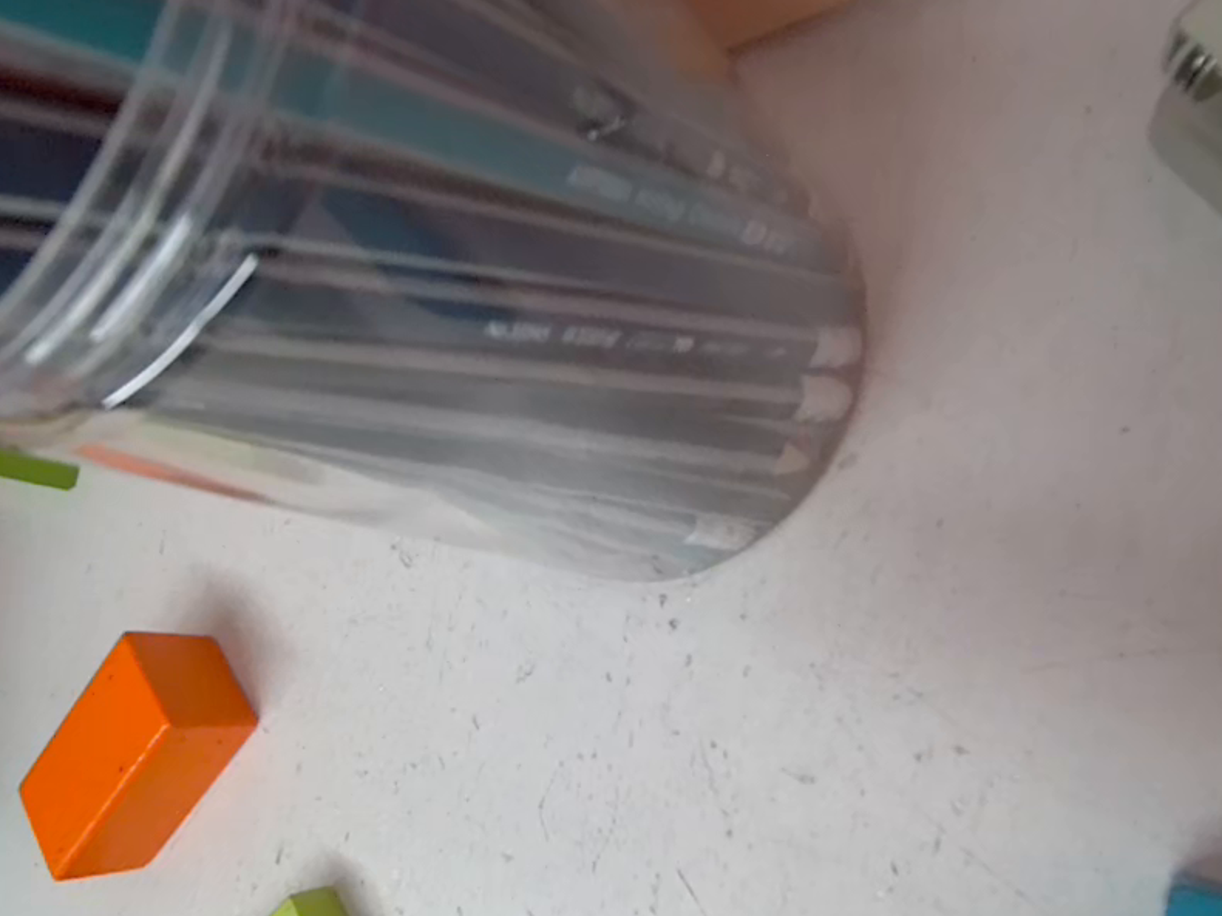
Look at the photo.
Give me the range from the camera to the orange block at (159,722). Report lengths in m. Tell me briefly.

The estimated depth of the orange block at (159,722) from the camera is 0.249 meters.

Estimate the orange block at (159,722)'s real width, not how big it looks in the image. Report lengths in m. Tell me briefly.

The estimated width of the orange block at (159,722) is 0.038 meters.

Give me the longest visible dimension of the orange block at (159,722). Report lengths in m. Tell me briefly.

Measured end to end, the orange block at (159,722) is approximately 0.068 meters.

